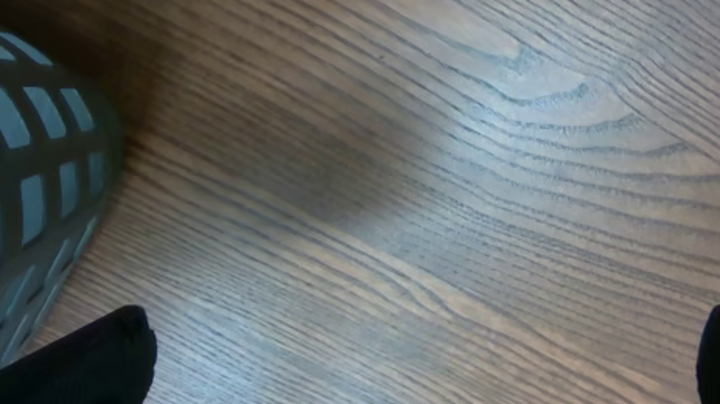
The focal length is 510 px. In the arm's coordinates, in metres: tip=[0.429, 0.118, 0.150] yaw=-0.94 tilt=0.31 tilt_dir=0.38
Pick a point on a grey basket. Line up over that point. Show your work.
Grey basket: pixel (10, 125)
Where the gripper would land: (373, 178)
Error right in the image ≈ -0.102 m
Error up in the image ≈ 0.035 m
Image right, in the arm's axes = (cos(yaw), sin(yaw)) = (cos(-0.94), sin(-0.94)) = (0.590, -0.808)
Image up, in the arm's axes = (-sin(yaw), cos(yaw)) = (0.808, 0.590)
Move = error right × image right + error up × image up = -0.102 × (0.590, -0.808) + 0.035 × (0.808, 0.590) = (-0.032, 0.103) m
Target = tip + move = (0.429, 0.118) + (-0.032, 0.103) = (0.397, 0.221) m
Length of the move = √((-0.032)² + 0.103²) = 0.108 m
Already lined up (within 0.02 m)? 0.108 ≥ 0.02, so no
